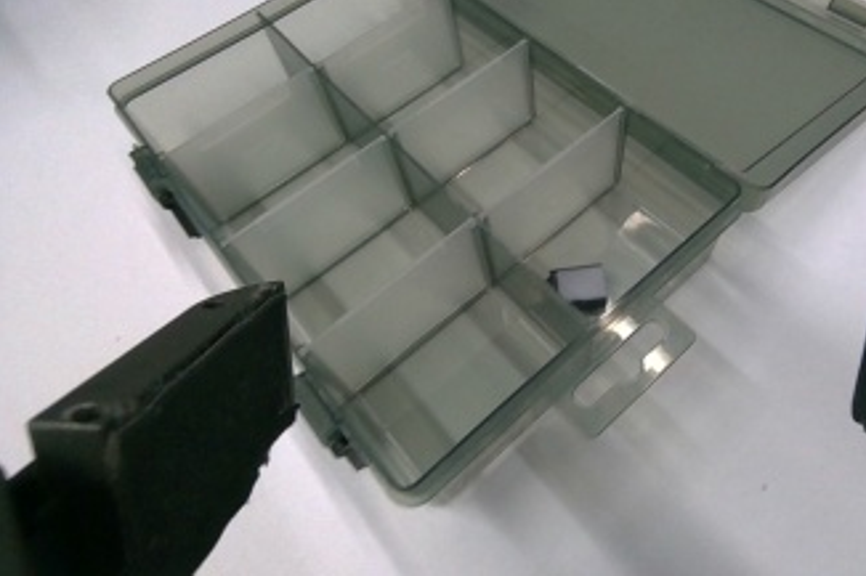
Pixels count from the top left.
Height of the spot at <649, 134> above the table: 1.3 inches
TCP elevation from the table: 3.3 inches
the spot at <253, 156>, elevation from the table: 0.9 inches
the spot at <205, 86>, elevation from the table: 1.2 inches
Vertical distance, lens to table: 7.3 inches
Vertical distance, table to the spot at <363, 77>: 1.1 inches
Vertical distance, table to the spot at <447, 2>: 1.4 inches
